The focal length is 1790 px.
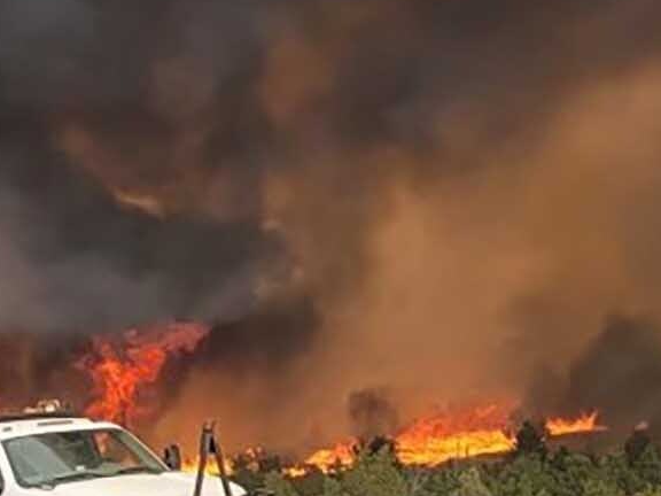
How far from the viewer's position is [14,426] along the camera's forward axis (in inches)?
629

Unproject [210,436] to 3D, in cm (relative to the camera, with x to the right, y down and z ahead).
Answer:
(-98, 155, 1461)

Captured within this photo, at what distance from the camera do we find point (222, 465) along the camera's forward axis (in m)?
15.0

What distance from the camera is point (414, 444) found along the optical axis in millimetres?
74218

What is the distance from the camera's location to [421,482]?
182ft

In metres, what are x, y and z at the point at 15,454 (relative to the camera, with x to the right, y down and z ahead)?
(-2.78, 1.83, 15.60)

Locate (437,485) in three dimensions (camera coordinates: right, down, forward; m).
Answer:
(3.33, 7.43, 56.59)

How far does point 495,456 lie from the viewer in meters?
76.6

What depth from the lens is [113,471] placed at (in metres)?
15.7

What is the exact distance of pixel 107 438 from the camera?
16.1 meters

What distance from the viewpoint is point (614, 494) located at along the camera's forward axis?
190 feet

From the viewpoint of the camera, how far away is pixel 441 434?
77.8 metres

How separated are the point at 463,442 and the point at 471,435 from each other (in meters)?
1.22
